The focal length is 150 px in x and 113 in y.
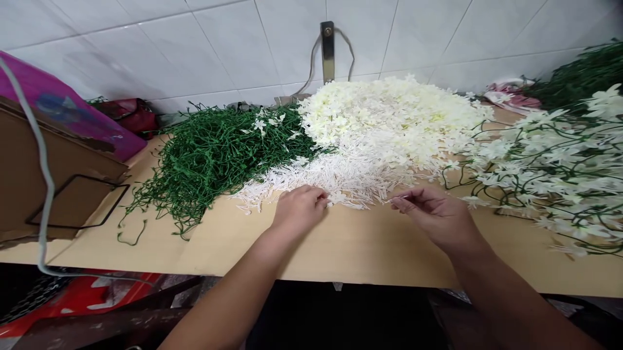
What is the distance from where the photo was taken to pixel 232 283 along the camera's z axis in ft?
0.577

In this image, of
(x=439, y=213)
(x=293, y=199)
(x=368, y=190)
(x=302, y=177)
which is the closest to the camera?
(x=439, y=213)

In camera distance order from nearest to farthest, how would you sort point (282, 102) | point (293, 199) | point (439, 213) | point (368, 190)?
point (439, 213) < point (293, 199) < point (368, 190) < point (282, 102)

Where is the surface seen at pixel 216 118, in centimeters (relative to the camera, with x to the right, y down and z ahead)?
(-22.4, -18.3, 36.4)

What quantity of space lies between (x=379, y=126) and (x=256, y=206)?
0.366 metres

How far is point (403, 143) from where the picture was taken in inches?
13.28

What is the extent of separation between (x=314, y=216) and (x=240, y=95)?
0.592 meters

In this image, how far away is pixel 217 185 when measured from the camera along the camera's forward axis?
1.144 feet

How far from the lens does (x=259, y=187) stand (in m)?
0.340

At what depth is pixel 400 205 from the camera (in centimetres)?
20.5

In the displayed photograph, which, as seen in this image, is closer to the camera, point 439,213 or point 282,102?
point 439,213

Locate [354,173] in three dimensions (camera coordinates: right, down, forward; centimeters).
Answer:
(9.0, -0.9, 30.9)

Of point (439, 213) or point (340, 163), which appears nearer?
point (439, 213)

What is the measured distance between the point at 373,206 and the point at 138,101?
87.4 centimetres

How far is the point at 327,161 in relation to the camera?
336mm

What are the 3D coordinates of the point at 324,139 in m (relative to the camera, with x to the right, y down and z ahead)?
(0.034, -0.116, 0.357)

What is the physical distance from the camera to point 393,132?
355 mm

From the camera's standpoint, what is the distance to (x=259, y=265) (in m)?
0.183

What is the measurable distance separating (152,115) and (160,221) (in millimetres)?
542

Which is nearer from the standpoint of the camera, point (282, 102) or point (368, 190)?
point (368, 190)

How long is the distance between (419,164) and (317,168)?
0.217 metres

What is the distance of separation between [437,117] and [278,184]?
446 mm

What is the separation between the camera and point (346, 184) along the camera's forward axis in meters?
0.309
